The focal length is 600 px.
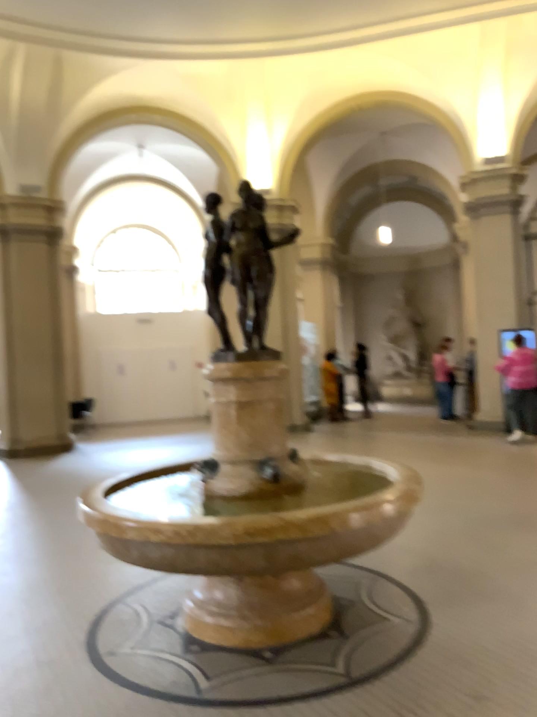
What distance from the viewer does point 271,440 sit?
3475 millimetres

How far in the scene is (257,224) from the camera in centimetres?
347

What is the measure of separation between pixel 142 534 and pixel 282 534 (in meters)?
0.65

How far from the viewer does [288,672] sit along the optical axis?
2889 mm

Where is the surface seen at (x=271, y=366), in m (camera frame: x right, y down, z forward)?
(0.01, 0.06, 3.45)

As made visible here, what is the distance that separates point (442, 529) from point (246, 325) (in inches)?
99.7

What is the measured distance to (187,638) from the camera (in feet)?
10.8

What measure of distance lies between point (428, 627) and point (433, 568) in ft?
2.94

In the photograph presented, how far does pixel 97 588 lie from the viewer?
161 inches

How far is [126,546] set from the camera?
2.91 metres

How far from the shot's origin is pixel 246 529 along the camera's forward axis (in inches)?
105

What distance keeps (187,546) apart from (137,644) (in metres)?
0.96

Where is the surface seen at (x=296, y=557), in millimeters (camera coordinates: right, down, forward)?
(121, 903, 2721)

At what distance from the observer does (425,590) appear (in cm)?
375

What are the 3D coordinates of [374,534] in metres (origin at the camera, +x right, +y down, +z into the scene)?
(0.49, 0.84, 2.84)

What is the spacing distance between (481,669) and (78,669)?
196 cm

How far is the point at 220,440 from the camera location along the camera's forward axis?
3479mm
